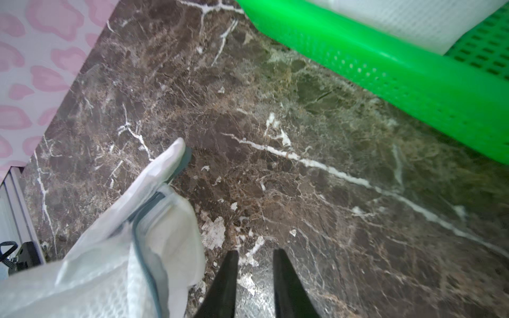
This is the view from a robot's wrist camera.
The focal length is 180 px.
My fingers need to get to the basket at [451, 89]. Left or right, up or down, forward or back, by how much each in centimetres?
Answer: right: 8.7 centimetres, then up: 7.8 centimetres, then forward: 2.1 centimetres
